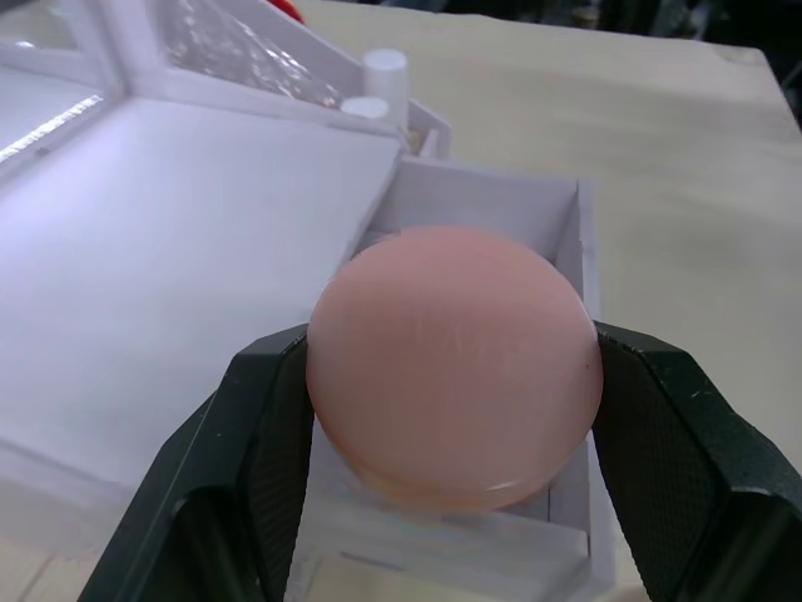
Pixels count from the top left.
From the camera, how far is the makeup sponge at column 455, row 360?
8.5 cm.
Grasp planning: width of the makeup sponge at column 455, row 360?
5.3 cm.
